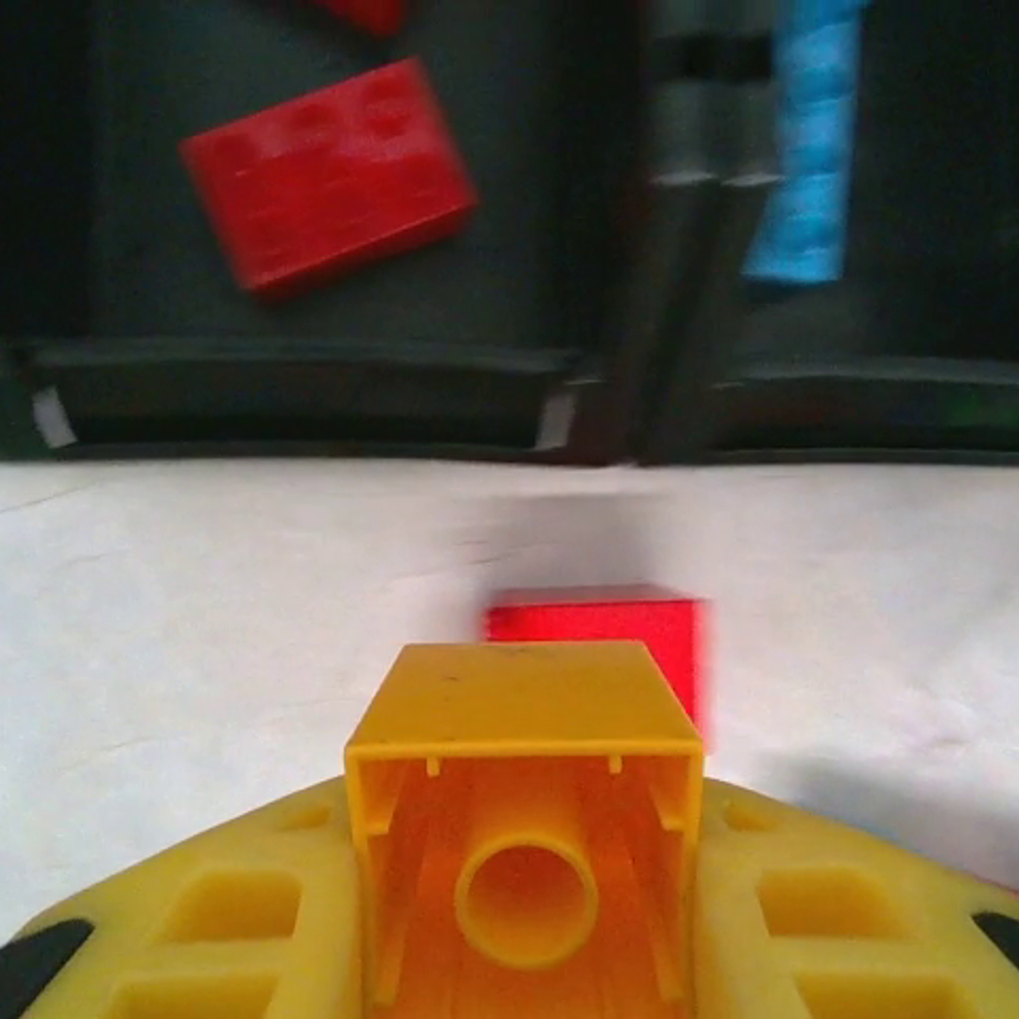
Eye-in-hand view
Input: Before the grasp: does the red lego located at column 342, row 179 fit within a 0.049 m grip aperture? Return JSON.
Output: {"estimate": true}
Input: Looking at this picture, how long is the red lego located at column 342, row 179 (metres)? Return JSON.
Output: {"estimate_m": 0.050}
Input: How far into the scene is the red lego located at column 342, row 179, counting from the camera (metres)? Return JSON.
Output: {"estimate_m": 0.166}
